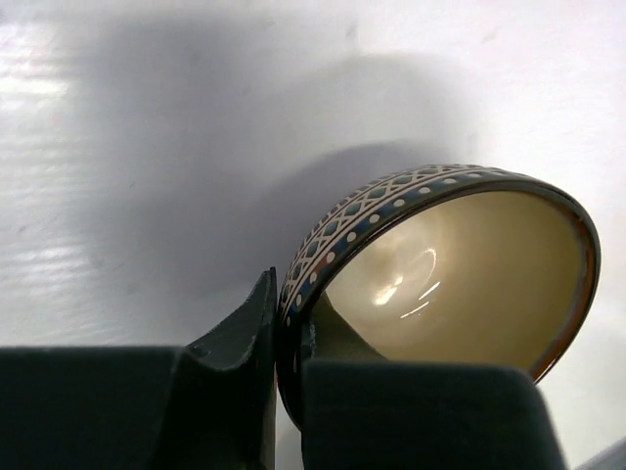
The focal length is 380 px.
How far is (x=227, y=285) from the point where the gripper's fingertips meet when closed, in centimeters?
3.5

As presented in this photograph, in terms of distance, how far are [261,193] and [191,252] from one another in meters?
0.037

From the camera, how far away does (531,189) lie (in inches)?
4.23

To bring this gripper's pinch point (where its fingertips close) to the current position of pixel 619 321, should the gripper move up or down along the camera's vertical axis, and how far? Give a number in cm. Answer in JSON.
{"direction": "down", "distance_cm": 5.7}

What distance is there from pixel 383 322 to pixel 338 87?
10.2cm

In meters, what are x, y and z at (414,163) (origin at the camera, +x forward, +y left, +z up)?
(0.184, -0.049, 0.036)

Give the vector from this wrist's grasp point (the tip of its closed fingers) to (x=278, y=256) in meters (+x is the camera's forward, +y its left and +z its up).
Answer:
(0.021, 0.009, 0.009)

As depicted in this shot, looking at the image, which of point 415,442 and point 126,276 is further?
point 126,276

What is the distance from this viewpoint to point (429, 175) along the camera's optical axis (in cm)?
10.9

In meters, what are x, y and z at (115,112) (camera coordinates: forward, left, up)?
(0.127, 0.065, 0.042)

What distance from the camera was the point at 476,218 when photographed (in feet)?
0.490

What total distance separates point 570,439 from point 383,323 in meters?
0.353

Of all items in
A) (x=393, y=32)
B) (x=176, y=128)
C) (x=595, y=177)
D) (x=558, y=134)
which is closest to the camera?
(x=176, y=128)

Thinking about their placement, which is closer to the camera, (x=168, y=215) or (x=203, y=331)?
(x=168, y=215)

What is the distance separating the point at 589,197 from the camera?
0.826ft

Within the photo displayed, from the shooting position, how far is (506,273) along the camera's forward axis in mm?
157

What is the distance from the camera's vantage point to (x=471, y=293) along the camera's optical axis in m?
0.166

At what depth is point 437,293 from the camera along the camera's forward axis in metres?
0.171

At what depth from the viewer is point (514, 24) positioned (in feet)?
0.588

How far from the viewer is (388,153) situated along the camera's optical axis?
17.6 centimetres

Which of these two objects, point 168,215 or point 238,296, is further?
point 238,296

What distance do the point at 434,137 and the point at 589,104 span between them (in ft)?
0.369

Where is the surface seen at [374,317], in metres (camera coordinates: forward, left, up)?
(0.171, -0.028, -0.036)

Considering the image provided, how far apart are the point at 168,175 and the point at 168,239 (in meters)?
0.025

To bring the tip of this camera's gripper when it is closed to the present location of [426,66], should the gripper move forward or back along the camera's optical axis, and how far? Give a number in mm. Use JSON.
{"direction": "forward", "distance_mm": 19}

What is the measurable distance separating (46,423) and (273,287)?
99 mm

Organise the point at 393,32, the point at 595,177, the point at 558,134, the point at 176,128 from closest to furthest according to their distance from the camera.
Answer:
the point at 176,128 < the point at 393,32 < the point at 558,134 < the point at 595,177
